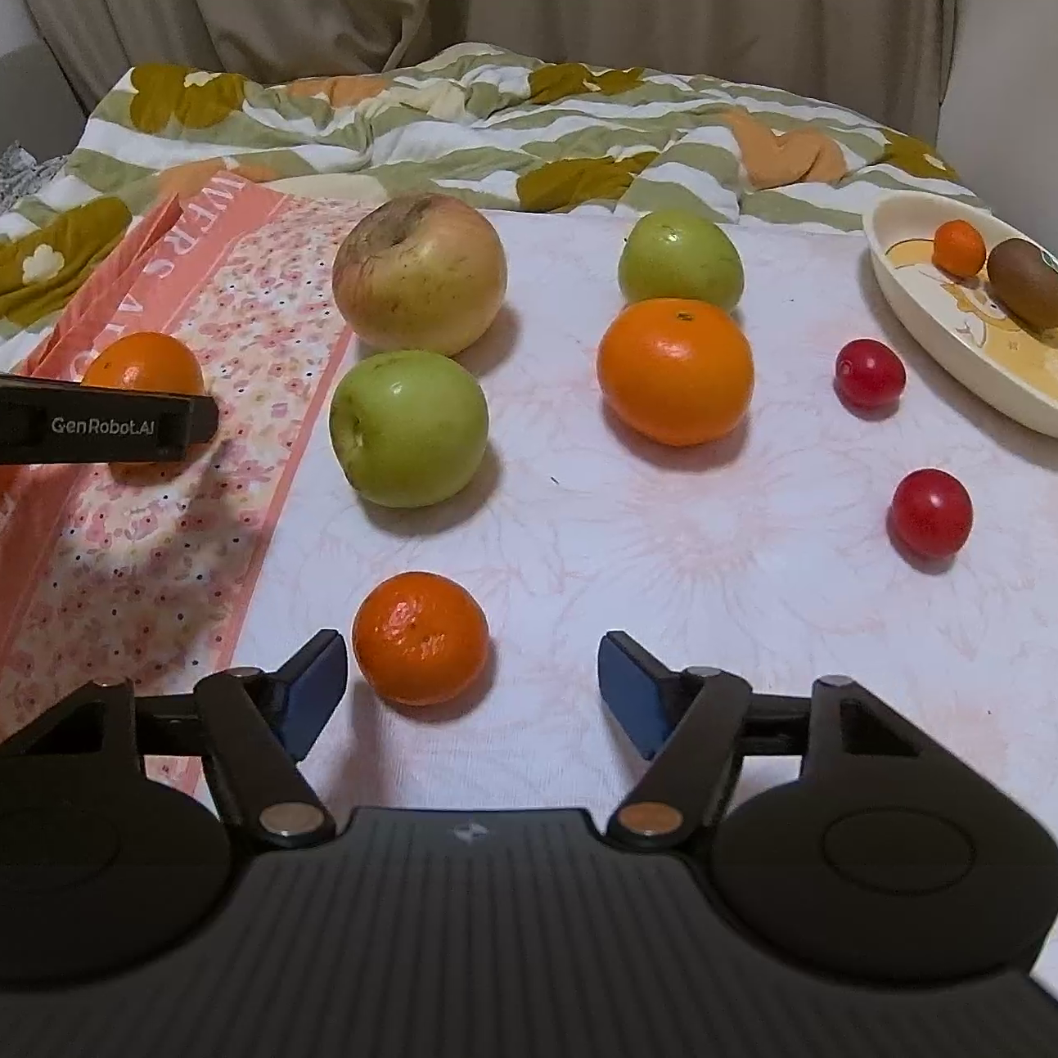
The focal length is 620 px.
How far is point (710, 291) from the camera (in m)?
0.224
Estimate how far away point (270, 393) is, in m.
0.258
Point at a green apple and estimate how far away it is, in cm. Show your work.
Location: (407, 416)
Opposite edges: (330, 429), (487, 429)
Size in pixels = 487 − 330 = 157 px
Actual size ≈ 5.1 cm
Depth = focal length × actual size ÷ size in pixels = 620 × 5.1 ÷ 157 = 20.1 cm
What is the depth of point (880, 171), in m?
0.684
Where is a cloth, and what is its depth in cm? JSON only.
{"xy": [721, 169], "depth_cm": 63.8}
